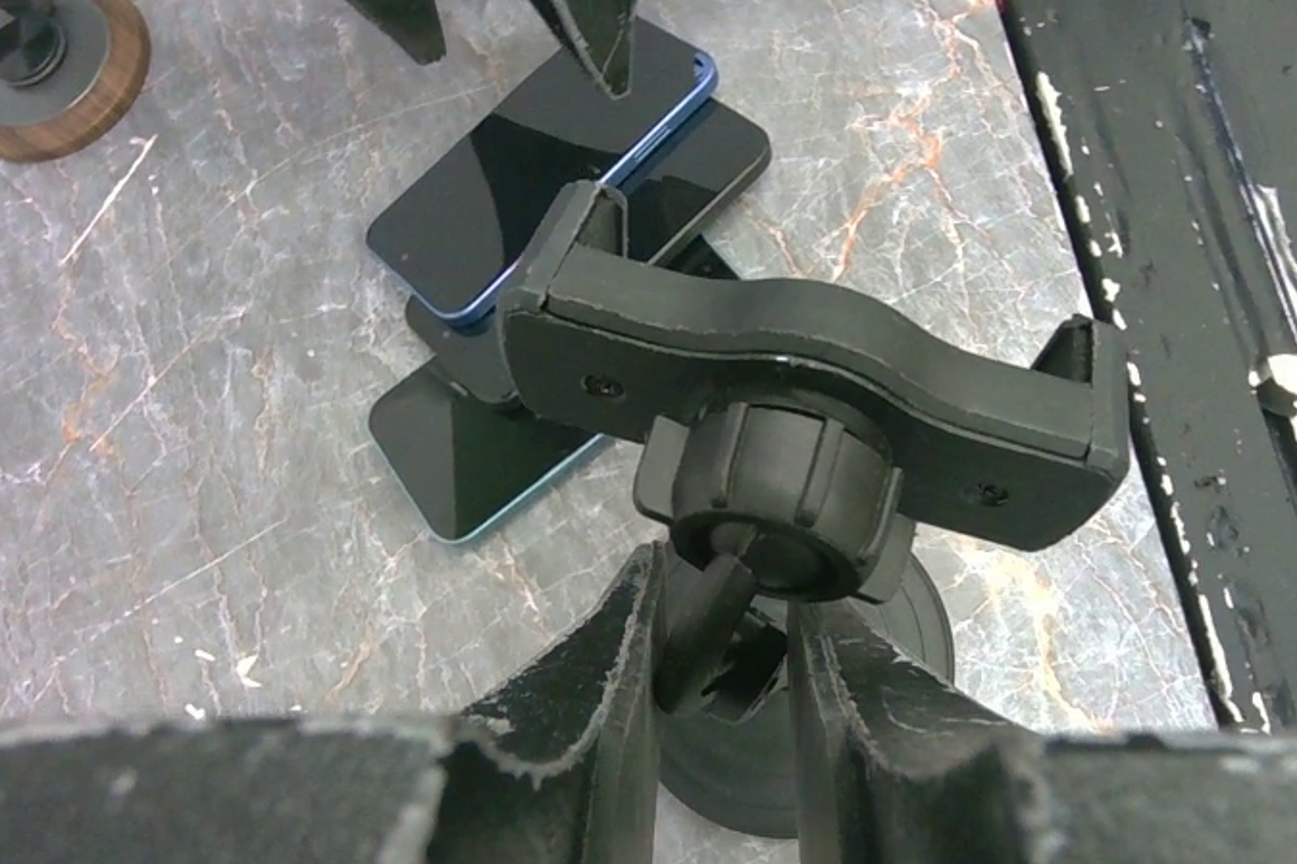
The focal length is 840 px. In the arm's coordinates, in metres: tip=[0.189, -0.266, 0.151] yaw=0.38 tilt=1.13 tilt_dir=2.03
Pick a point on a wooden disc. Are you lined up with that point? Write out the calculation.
Wooden disc: pixel (50, 139)
Going straight down, the gripper lands at: (741, 568)
Offset right in the image ≈ -0.330 m
Offset up in the image ≈ 0.209 m
Image right, in the arm's axes = (cos(yaw), sin(yaw)) = (cos(0.38), sin(0.38)) = (0.929, 0.371)
Image up, in the arm's axes = (-sin(yaw), cos(yaw)) = (-0.371, 0.929)
Move = offset right * image right + offset up * image up = -0.330 * (0.929, 0.371) + 0.209 * (-0.371, 0.929) = (-0.384, 0.072) m
Goal = tip + move = (0.189, -0.266) + (-0.384, 0.072) = (-0.195, -0.194) m
Distance to move = sqrt((-0.384)^2 + 0.072^2) = 0.391 m
Lined up (within 0.02 m)? 0.391 >= 0.02, so no
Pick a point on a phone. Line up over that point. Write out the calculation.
Phone: pixel (476, 453)
Going straight down, the gripper lands at: (741, 568)
Offset right in the image ≈ -0.121 m
Offset up in the image ≈ 0.060 m
Image right, in the arm's axes = (cos(yaw), sin(yaw)) = (cos(0.38), sin(0.38)) = (0.929, 0.371)
Image up, in the arm's axes = (-sin(yaw), cos(yaw)) = (-0.371, 0.929)
Move = offset right * image right + offset up * image up = -0.121 * (0.929, 0.371) + 0.060 * (-0.371, 0.929) = (-0.135, 0.011) m
Goal = tip + move = (0.189, -0.266) + (-0.135, 0.011) = (0.054, -0.255) m
Distance to move = sqrt((-0.135)^2 + 0.011^2) = 0.135 m
Lined up to begin with (within 0.02 m)? 0.135 >= 0.02, so no
